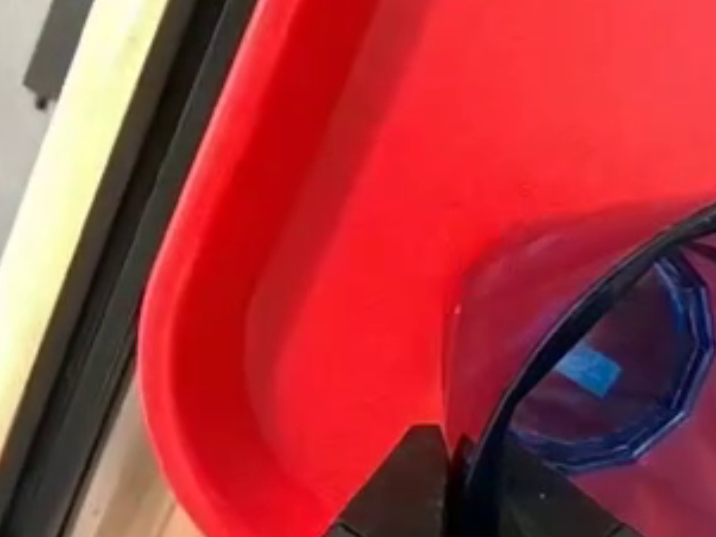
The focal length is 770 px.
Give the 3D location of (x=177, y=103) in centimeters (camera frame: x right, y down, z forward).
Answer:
(-4.1, -3.7, 18.0)

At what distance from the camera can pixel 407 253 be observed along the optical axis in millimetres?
197

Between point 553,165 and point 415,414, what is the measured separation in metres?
0.07

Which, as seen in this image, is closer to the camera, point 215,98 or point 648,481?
point 648,481

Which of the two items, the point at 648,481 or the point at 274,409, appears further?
the point at 274,409

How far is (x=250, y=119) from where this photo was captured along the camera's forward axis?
17.2 cm

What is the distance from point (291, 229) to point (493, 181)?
5.2 cm

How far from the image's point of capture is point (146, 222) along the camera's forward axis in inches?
7.15

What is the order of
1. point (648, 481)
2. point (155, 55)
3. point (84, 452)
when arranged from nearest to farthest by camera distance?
point (648, 481) → point (155, 55) → point (84, 452)

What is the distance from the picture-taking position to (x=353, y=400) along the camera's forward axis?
0.662ft

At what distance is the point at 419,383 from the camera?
199mm

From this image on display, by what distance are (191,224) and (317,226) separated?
0.121 ft

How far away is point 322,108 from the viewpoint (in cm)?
19.1

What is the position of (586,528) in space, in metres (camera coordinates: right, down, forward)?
(0.022, 0.025, 0.072)

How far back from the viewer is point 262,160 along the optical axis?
0.18 m

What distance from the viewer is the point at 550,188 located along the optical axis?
19.1 centimetres

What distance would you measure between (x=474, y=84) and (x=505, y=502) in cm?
13.3

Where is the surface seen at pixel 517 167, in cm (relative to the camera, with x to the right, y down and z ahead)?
(3.9, -2.5, 19.1)

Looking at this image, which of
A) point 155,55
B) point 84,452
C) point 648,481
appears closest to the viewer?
point 648,481

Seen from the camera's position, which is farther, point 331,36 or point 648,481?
point 331,36

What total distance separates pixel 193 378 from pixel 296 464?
39 millimetres

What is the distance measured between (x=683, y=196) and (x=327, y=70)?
0.09 m

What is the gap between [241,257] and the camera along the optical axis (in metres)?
0.19
